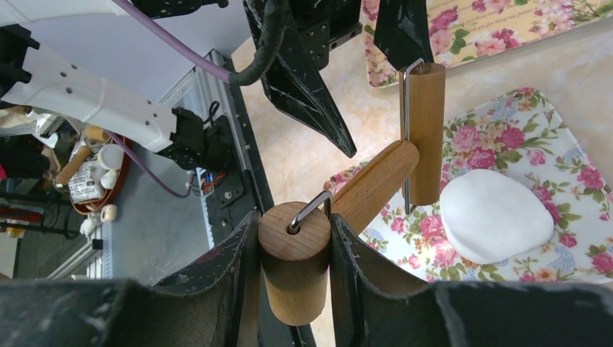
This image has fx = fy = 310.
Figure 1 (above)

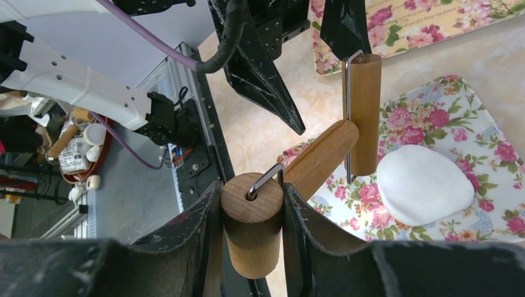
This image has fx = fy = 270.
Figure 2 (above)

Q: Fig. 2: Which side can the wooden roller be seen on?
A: right
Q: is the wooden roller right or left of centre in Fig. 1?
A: right
